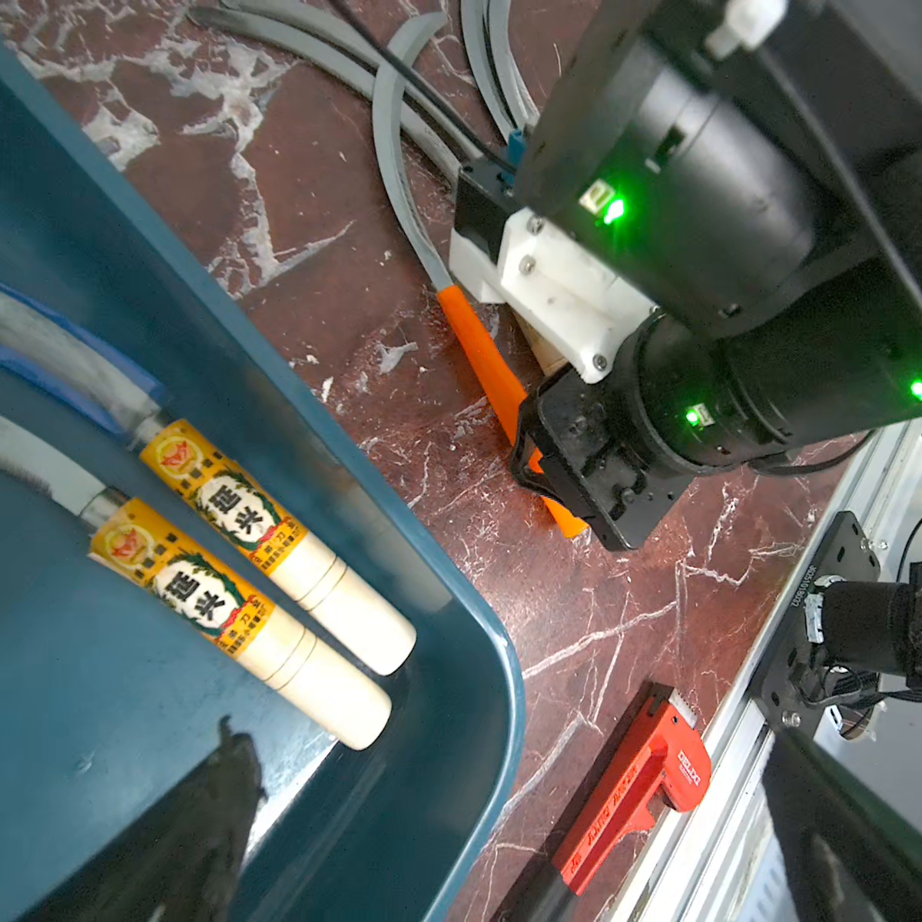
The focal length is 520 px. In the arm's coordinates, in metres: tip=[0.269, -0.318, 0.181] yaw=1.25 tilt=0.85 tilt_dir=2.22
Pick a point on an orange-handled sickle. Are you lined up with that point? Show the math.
Orange-handled sickle: pixel (497, 379)
Where the gripper would land if lowered straight down: (331, 653)
Gap right in the image ≈ 0.078 m
Gap up in the image ≈ 0.124 m
Image right, in the arm's axes = (cos(yaw), sin(yaw)) = (cos(1.25), sin(1.25)) = (0.315, 0.949)
Image up, in the arm's axes = (-sin(yaw), cos(yaw)) = (-0.949, 0.315)
Move = gap right × image right + gap up × image up = 0.078 × (0.315, 0.949) + 0.124 × (-0.949, 0.315) = (-0.093, 0.113) m
New position = tip + move = (0.269, -0.318) + (-0.093, 0.113) = (0.176, -0.205) m
Length of the move = √((-0.093)² + 0.113²) = 0.146 m
Lined up (within 0.02 m)? 0.146 ≥ 0.02, so no
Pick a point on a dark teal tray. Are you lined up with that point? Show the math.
Dark teal tray: pixel (1, 699)
Where the gripper would land if lowered straight down: (331, 653)
Gap right in the image ≈ -0.100 m
Gap up in the image ≈ -0.009 m
Image right, in the arm's axes = (cos(yaw), sin(yaw)) = (cos(1.25), sin(1.25)) = (0.315, 0.949)
Image up, in the arm's axes = (-sin(yaw), cos(yaw)) = (-0.949, 0.315)
Move = gap right × image right + gap up × image up = -0.100 × (0.315, 0.949) + (-0.009) × (-0.949, 0.315) = (-0.023, -0.098) m
New position = tip + move = (0.269, -0.318) + (-0.023, -0.098) = (0.246, -0.416) m
Length of the move = √((-0.023)² + (-0.098)²) = 0.101 m
Lined up (within 0.02 m)? 0.101 ≥ 0.02, so no
